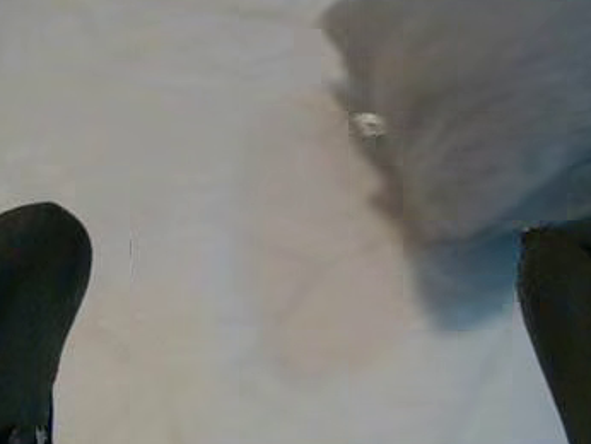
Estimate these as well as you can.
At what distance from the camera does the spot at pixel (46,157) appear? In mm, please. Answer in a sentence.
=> From the viewpoint of this photo, the spot at pixel (46,157) is 570 millimeters away.
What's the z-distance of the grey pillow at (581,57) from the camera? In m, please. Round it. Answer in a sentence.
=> Measured from the camera, the grey pillow at (581,57) is 0.34 meters away.
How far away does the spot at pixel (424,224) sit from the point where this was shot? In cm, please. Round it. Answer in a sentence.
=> Measured from the camera, the spot at pixel (424,224) is 34 centimeters away.
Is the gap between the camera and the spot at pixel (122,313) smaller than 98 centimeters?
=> Yes.
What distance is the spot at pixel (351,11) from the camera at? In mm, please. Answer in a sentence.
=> From the viewpoint of this photo, the spot at pixel (351,11) is 476 millimeters away.
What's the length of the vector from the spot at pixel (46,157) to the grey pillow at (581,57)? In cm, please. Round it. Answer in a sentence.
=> The 3D distance between the spot at pixel (46,157) and the grey pillow at (581,57) comes to 41 centimeters.
